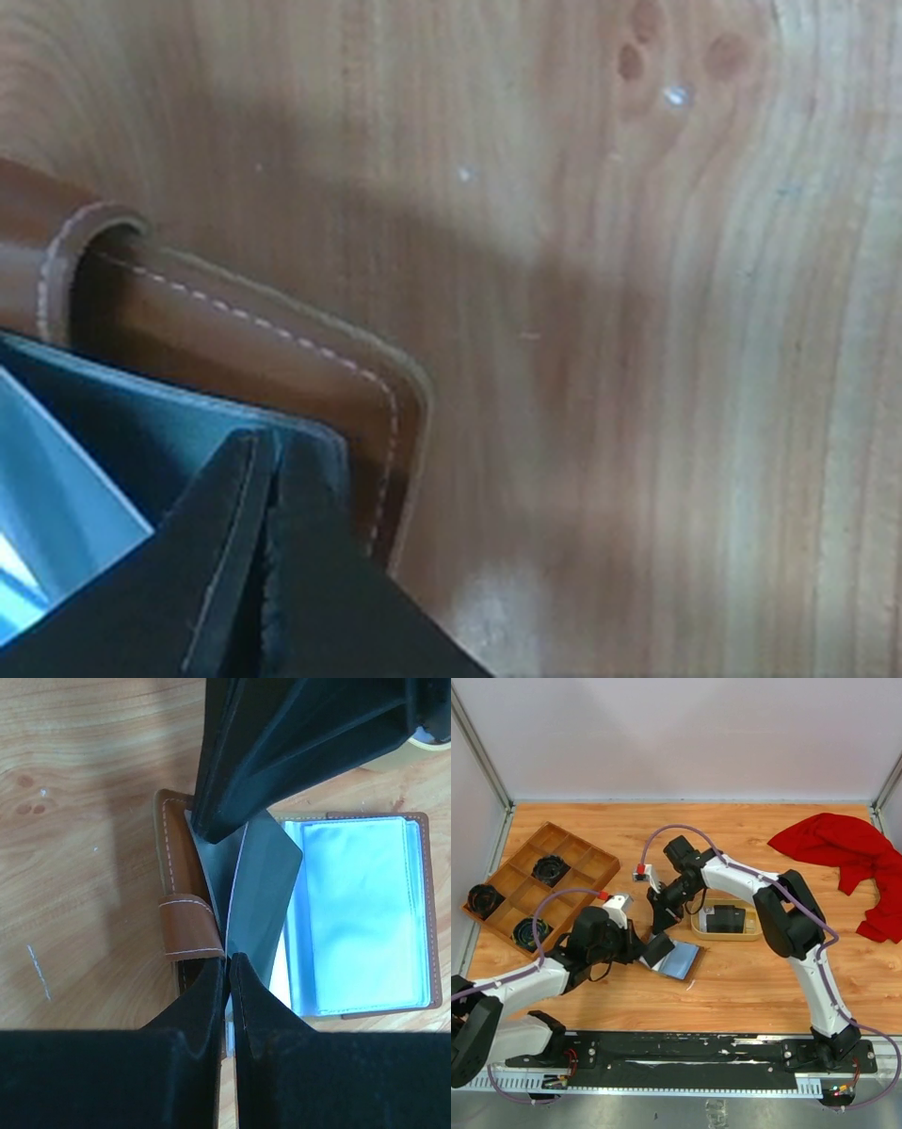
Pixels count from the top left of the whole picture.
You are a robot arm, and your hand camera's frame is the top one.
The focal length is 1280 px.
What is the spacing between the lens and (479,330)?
0.545 feet

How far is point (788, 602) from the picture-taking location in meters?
0.152

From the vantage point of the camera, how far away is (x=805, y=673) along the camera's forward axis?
0.499ft

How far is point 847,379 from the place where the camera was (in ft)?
0.486

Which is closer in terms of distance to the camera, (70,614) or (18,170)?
(70,614)

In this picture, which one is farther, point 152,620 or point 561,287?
point 561,287

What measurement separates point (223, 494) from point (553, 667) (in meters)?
0.063

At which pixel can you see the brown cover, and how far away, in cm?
[259,334], 14.4 cm

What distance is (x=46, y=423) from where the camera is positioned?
0.507ft

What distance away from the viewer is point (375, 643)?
3.36 inches

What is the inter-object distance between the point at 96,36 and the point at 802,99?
10.4 cm

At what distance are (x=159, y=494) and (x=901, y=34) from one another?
0.099 m

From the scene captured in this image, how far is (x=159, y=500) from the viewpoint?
5.93 inches

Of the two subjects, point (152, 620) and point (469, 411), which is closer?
point (152, 620)

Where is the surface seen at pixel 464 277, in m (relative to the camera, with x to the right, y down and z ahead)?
(0.001, -0.008, 0.167)

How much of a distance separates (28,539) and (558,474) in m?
0.075

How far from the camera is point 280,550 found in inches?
4.04

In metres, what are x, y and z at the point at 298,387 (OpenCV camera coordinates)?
(-0.018, 0.005, 0.144)
